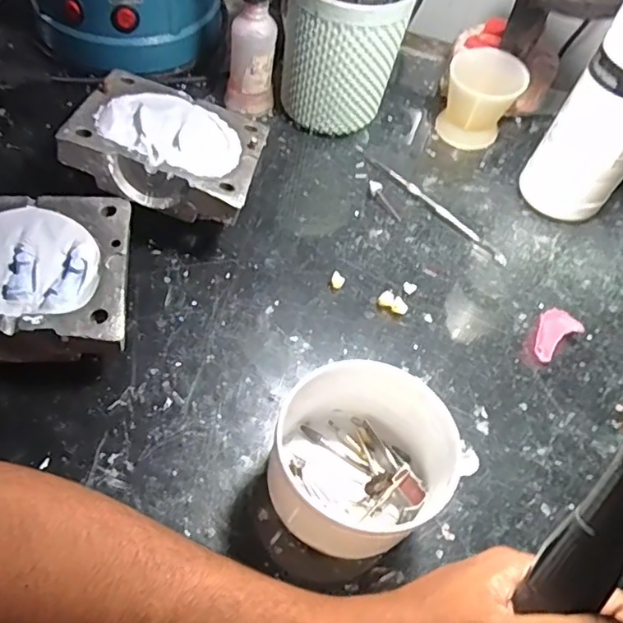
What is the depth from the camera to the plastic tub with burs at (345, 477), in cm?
30.9
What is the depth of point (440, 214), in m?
0.452
